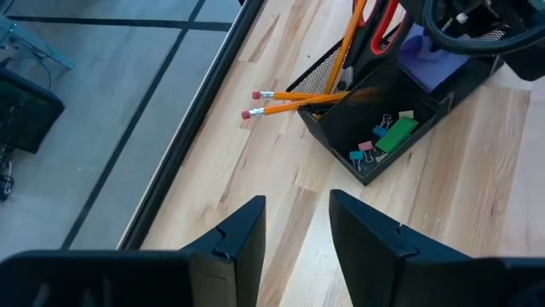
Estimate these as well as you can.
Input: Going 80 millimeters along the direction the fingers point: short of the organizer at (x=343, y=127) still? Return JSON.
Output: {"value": true}
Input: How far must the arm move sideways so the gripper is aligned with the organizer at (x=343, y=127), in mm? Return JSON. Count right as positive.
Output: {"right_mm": 65}
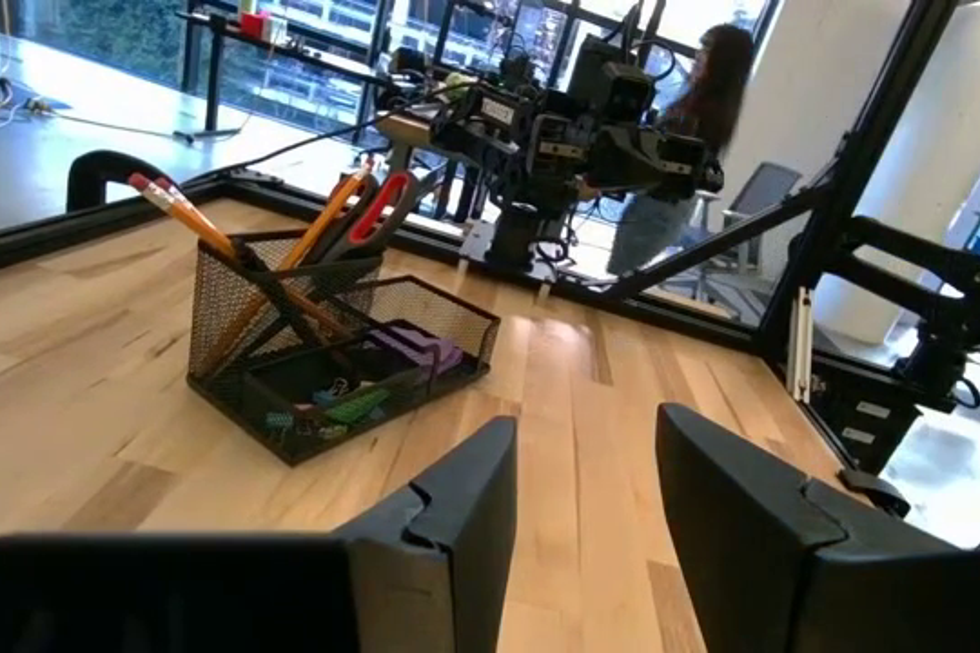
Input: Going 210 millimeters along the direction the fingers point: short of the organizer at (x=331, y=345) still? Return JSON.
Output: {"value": true}
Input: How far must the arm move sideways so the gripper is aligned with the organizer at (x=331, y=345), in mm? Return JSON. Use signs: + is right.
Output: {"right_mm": -155}
